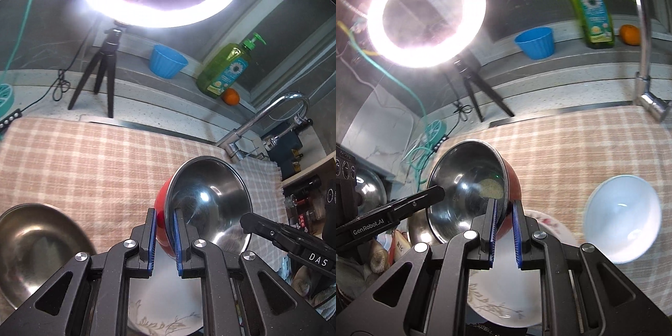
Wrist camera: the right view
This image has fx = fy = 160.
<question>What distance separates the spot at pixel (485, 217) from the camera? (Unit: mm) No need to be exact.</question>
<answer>95</answer>
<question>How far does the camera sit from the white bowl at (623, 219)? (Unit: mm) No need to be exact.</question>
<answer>175</answer>
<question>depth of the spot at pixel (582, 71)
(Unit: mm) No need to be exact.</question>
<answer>333</answer>
